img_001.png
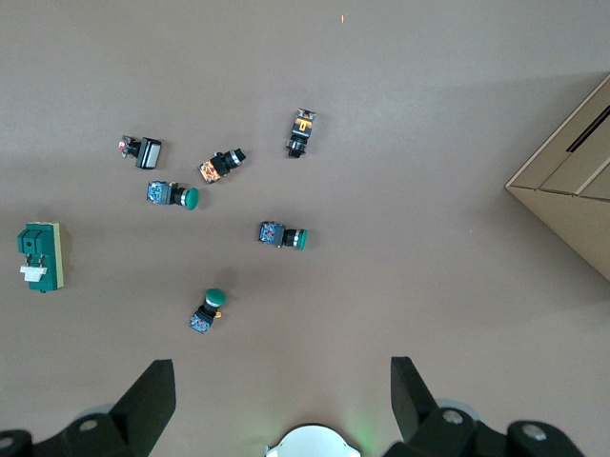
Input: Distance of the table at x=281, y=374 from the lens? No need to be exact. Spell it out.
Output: Seventy-one centimetres
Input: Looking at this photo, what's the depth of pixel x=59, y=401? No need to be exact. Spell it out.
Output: Seventy-three centimetres
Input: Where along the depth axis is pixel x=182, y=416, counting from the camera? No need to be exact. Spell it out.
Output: Seventy-three centimetres
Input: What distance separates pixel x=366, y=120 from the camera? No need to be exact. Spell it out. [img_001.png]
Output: Sixty-one centimetres
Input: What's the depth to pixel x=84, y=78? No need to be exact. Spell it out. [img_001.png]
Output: Sixty-one centimetres
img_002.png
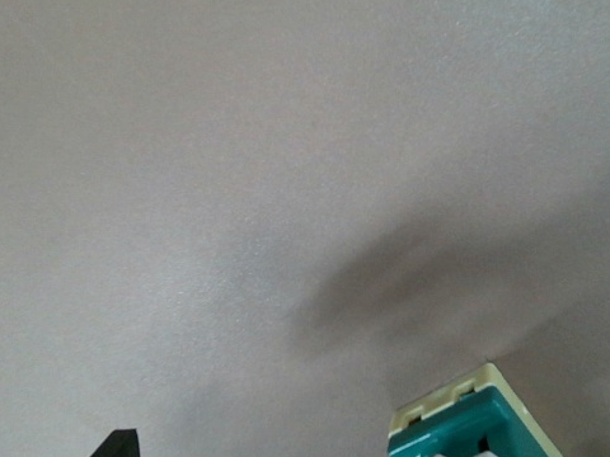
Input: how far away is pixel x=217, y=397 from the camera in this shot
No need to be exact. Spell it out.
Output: Twenty-one centimetres
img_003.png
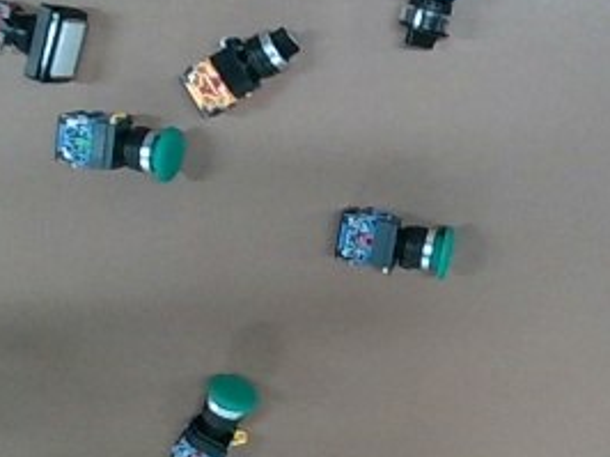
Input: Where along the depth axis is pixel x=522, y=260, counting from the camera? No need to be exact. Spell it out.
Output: Sixty-two centimetres
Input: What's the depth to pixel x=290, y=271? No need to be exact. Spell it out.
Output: Sixty-five centimetres
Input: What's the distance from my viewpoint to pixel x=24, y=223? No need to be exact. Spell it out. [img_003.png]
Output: Sixty-eight centimetres
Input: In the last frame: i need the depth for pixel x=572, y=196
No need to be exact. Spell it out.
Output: Sixty centimetres
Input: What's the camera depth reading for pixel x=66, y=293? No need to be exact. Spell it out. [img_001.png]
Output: Sixty-eight centimetres
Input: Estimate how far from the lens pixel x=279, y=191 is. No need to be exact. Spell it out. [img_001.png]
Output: Sixty-four centimetres
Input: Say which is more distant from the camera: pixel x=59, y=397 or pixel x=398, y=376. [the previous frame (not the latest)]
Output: Pixel x=59, y=397
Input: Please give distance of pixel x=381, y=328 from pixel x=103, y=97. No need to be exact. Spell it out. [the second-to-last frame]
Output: Fourteen centimetres
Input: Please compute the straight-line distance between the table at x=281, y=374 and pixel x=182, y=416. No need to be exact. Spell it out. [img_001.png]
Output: Twenty-two centimetres
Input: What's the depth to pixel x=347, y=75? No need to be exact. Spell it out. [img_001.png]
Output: Sixty centimetres
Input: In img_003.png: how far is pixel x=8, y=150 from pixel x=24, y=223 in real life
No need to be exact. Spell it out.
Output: Five centimetres
